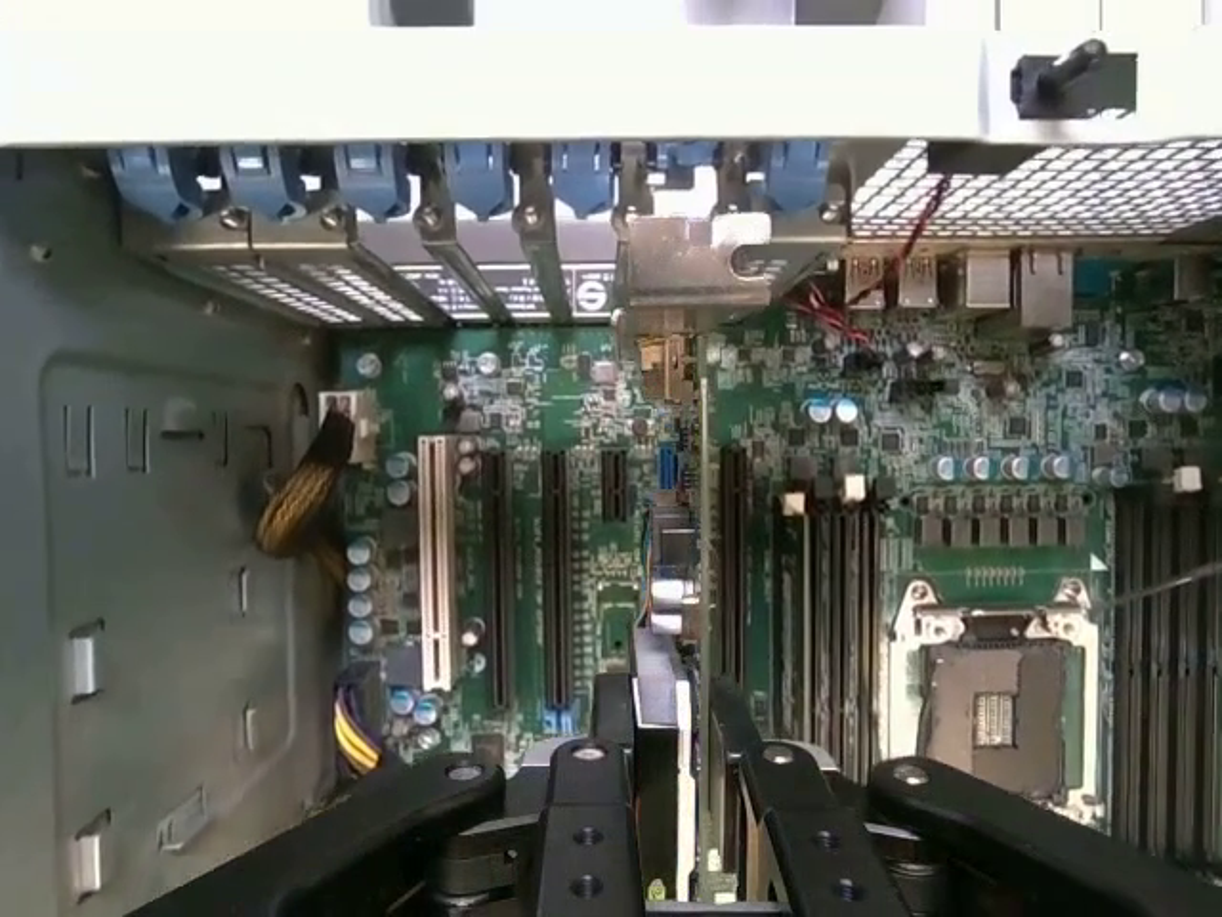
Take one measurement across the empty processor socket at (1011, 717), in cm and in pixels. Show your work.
Physical span ~ 5.1 cm
Endpoints: (922, 714), (1062, 719)
Span in the image = sqrt((1062 - 922)**2 + (719 - 714)**2) = 140 px
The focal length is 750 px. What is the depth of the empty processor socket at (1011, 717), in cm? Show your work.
Distance = focal length * physical span / span in the image = 750 * 5.1 / 140 = 27.3 cm
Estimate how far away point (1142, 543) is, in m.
0.266
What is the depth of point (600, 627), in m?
0.265
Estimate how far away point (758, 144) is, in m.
0.142
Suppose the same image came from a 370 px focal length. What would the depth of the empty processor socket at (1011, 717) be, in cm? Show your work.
Distance = focal length * physical span / span in the image = 370 * 5.1 / 140 = 13.5 cm
